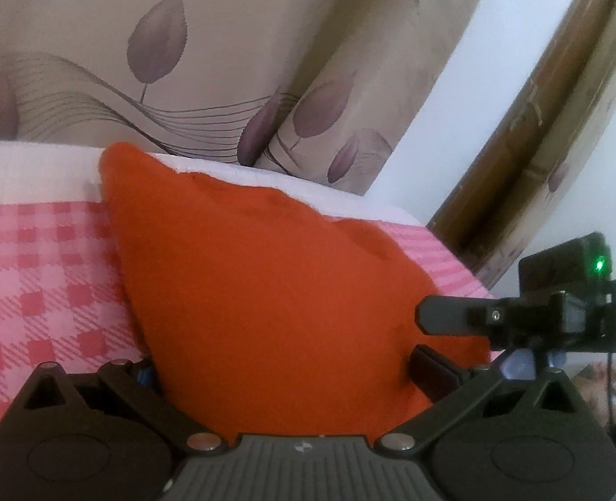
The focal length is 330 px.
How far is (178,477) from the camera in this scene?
0.04 meters

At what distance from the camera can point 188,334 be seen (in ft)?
0.39

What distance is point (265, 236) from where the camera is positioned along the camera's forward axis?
16.4 centimetres

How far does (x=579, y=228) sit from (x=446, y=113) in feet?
3.84

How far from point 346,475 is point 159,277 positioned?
0.11 m

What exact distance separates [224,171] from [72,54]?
7.62 inches

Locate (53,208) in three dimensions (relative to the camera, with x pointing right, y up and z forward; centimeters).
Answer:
(-16.2, 3.0, 16.3)

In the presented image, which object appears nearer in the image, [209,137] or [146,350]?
[146,350]

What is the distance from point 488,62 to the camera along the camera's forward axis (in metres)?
0.51

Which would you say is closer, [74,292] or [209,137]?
[74,292]

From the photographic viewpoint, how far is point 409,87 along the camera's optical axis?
408mm

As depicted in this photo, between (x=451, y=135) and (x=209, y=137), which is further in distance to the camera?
(x=451, y=135)

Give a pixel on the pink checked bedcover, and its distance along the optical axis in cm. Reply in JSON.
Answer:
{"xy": [32, 282], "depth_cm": 12.0}

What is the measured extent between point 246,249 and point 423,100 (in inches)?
17.00

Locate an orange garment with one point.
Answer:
(271, 291)

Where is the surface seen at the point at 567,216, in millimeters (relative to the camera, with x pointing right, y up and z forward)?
(1211, 176, 1177)

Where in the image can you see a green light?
(600, 265)

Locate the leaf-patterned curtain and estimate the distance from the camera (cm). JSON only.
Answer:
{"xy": [200, 60], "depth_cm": 26.0}

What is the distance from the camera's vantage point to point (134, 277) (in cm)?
13.5

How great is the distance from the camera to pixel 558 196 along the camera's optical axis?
3.569 ft

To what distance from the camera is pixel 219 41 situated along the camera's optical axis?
0.26m
